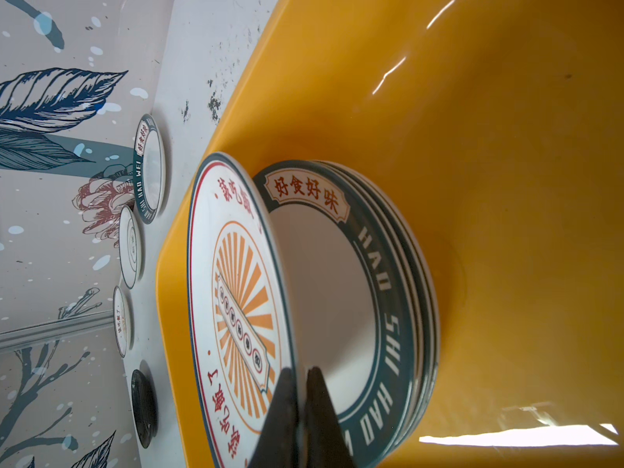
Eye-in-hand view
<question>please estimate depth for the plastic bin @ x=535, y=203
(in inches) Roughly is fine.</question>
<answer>5 inches</answer>
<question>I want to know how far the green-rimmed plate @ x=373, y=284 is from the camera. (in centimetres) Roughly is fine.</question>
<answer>12 centimetres</answer>
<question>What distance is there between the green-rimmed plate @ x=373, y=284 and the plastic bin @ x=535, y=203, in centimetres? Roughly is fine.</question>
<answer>7 centimetres</answer>
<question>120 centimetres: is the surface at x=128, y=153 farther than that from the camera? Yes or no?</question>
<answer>no</answer>
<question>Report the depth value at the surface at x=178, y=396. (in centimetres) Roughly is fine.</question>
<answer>24 centimetres</answer>
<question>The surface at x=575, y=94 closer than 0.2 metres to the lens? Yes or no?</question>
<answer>yes</answer>
